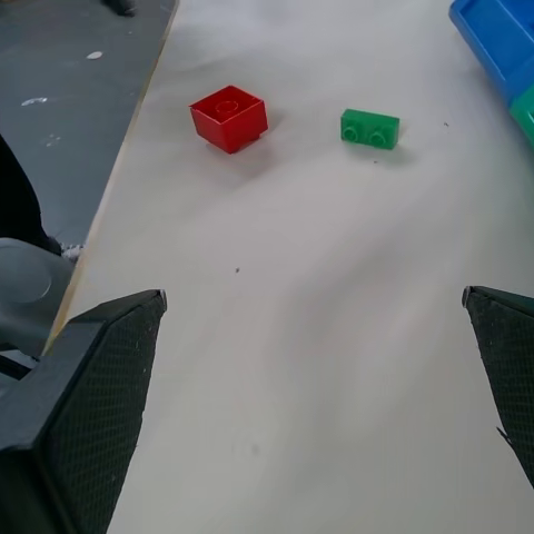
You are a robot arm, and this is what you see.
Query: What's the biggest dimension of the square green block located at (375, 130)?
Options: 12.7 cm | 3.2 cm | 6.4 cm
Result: 3.2 cm
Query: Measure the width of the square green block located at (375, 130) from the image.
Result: 1.7 cm.
